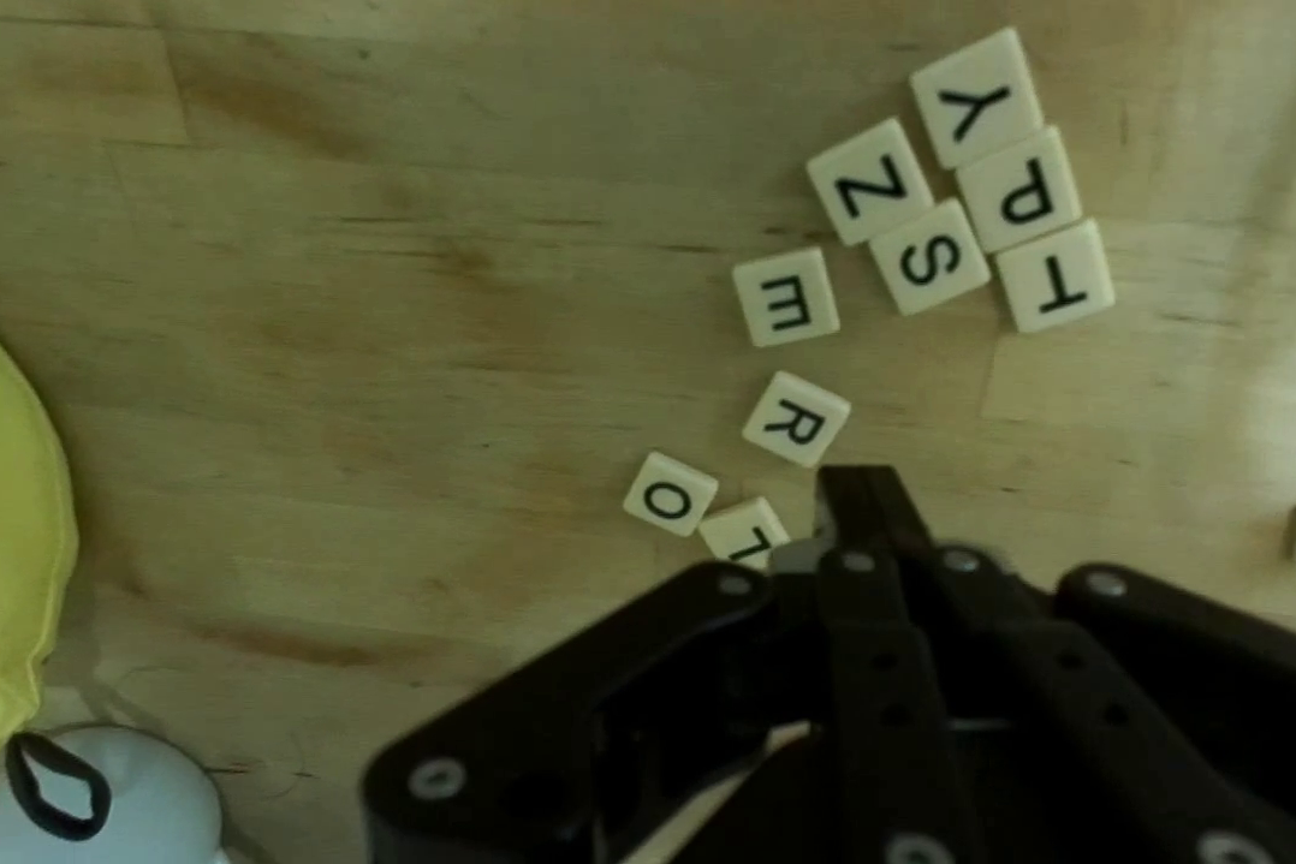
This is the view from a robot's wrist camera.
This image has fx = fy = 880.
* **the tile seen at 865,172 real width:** 2 cm
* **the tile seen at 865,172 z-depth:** 17 cm
